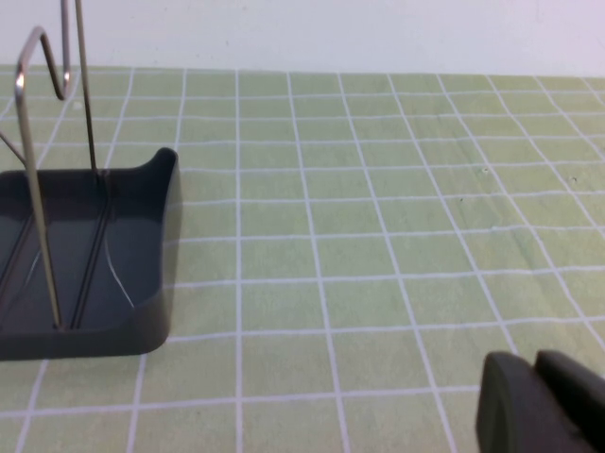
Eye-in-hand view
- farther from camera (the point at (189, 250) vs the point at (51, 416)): point at (189, 250)
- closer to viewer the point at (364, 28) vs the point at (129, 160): point at (129, 160)
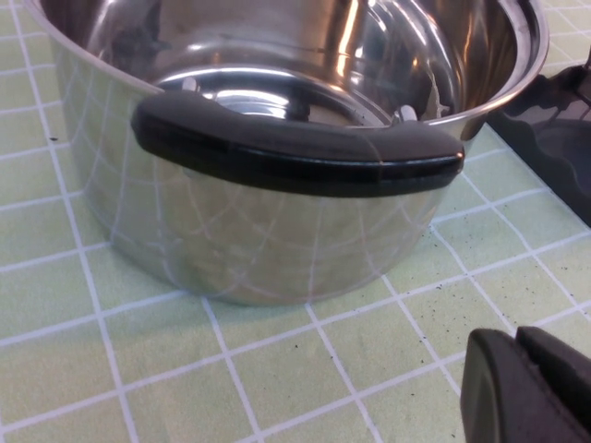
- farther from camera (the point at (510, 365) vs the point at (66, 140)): point at (66, 140)
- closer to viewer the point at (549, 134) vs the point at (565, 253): point at (565, 253)
